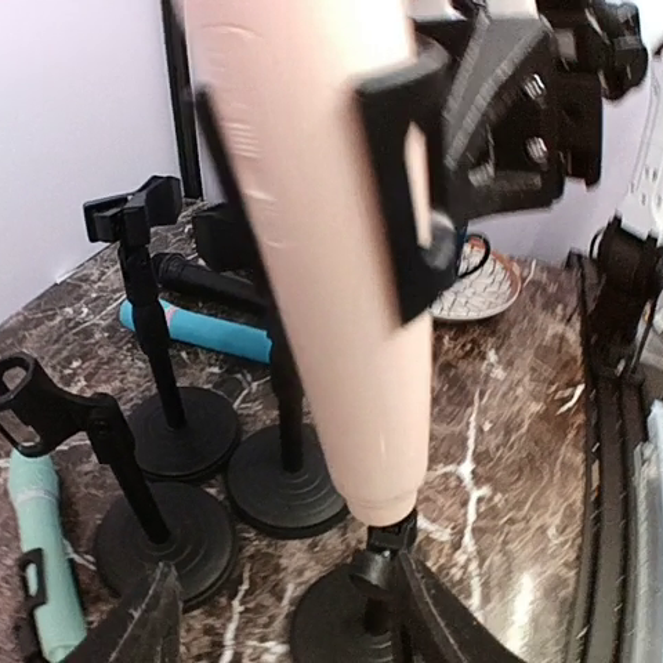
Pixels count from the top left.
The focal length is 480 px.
Q: Which edge of the image, right or left, is the gripper closer to than the teal microphone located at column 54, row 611 is?
A: Right.
Q: From the camera's view, which way would the teal microphone have to be slid to move it away from the gripper, left or right?
A: Left.
